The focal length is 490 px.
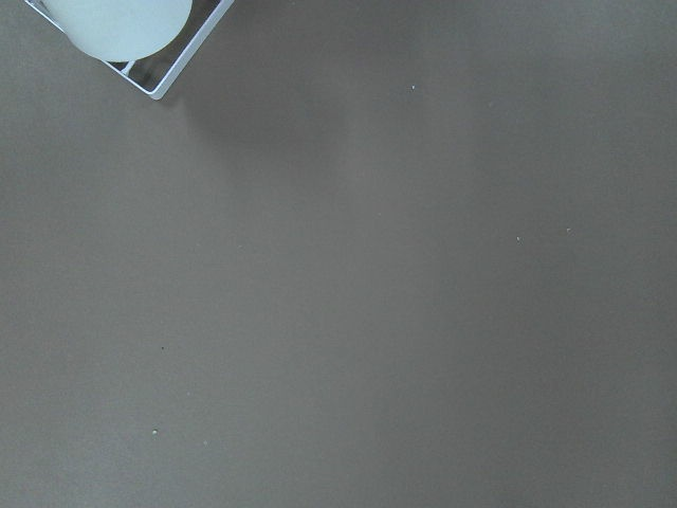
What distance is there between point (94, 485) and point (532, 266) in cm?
36.6

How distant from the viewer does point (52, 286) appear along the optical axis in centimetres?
35.6

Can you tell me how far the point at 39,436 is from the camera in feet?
1.178

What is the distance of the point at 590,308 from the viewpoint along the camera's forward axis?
0.380 meters

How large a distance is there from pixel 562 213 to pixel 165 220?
0.298m

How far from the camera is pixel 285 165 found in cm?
36.3

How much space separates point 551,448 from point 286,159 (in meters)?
0.301

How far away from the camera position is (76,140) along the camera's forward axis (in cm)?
35.4

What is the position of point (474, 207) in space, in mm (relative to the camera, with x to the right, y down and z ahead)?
(102, -37, 372)

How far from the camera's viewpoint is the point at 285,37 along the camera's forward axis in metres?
0.360

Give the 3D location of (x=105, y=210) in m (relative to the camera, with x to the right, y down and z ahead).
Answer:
(-0.169, -0.034, 0.357)

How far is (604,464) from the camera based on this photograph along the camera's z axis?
0.385 m

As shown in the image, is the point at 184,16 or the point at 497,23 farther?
the point at 497,23

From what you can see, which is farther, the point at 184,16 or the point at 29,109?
the point at 29,109

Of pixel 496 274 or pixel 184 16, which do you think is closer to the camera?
pixel 184 16

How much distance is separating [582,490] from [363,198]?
28.6 centimetres

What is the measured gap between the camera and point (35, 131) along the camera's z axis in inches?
13.86

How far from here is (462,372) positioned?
1.233ft

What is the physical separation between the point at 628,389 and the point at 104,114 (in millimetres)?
448

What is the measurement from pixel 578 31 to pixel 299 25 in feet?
0.691

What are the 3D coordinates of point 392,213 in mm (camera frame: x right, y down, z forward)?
(40, -33, 369)
